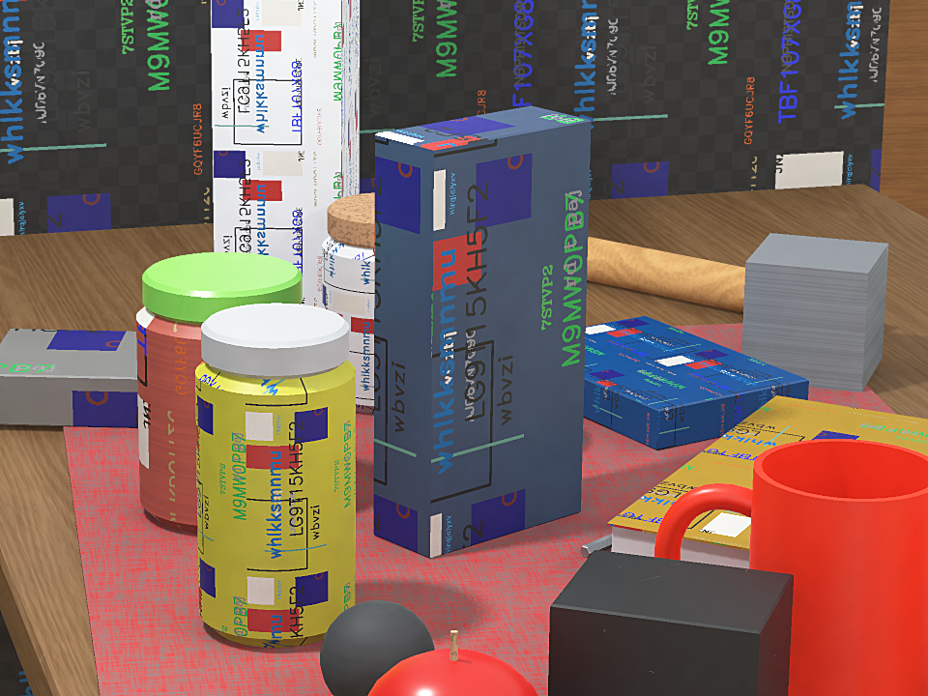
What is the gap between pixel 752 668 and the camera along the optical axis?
3.211ft

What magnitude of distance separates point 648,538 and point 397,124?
2.203 feet

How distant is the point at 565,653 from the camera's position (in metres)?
0.999

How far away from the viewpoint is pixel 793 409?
132.8 centimetres

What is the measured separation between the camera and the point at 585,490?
1.308 meters

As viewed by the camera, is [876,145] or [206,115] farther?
[876,145]

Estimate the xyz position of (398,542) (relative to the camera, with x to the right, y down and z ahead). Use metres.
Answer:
(-0.028, 0.084, 1.235)

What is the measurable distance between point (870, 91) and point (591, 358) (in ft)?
1.725

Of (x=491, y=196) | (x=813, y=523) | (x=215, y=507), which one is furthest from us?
(x=491, y=196)

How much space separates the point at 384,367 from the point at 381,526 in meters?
0.072

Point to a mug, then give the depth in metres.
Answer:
[836,559], 1.038 metres

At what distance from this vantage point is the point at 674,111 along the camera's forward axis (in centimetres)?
185.1

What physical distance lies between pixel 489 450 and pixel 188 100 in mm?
588

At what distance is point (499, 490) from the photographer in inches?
48.82

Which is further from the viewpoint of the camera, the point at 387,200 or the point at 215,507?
the point at 387,200

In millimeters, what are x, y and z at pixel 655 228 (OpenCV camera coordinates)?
(119, -74, 1783)

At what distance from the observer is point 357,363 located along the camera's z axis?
140.0 cm

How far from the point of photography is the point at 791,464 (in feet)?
3.582
